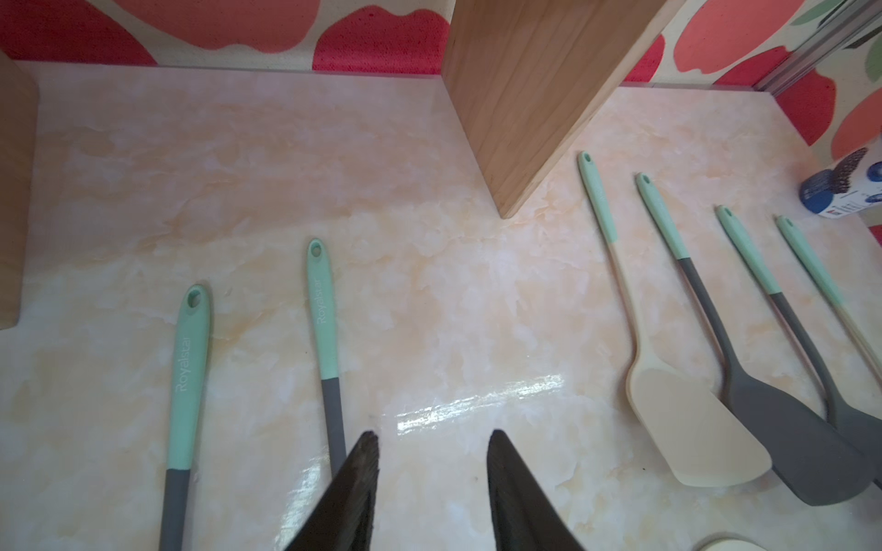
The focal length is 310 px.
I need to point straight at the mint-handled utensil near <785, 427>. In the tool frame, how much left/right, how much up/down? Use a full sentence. The alignment correction needed for the mint-handled utensil near <785, 427> in the end effector's frame is 0.31 m right and 0.15 m down.
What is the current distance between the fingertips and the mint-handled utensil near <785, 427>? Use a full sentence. Measured from the fingertips, the mint-handled utensil near <785, 427> is 0.37 m away.
